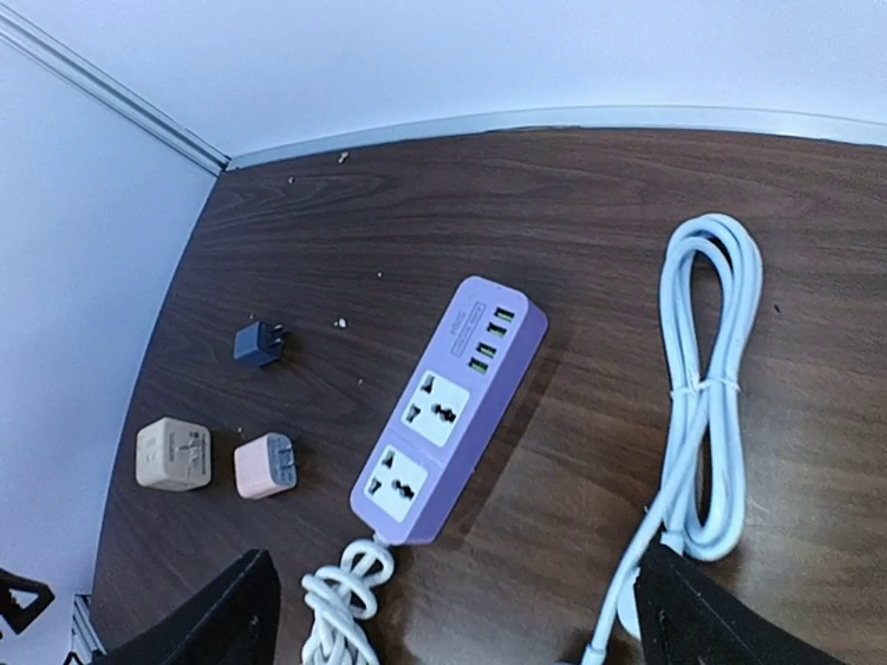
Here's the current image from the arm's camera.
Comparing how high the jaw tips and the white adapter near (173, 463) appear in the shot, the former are lower.
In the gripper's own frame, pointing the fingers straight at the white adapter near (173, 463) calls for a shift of 24.5 cm to the left and 16.2 cm down.
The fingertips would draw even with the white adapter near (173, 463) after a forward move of 21.3 cm.
